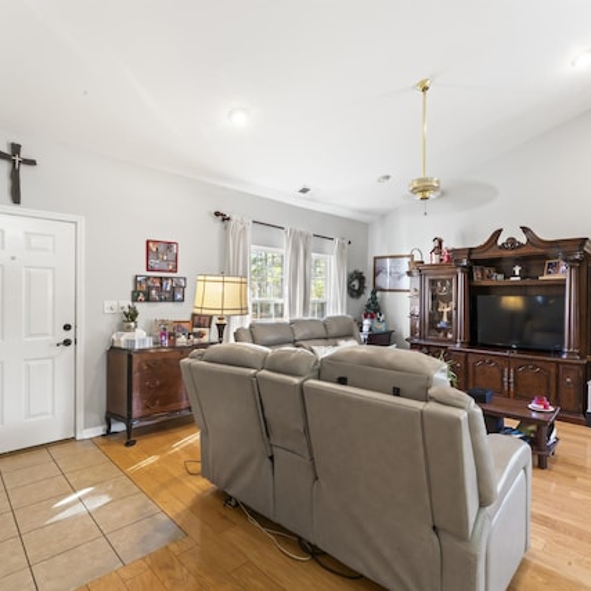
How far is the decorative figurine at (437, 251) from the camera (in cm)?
552.7
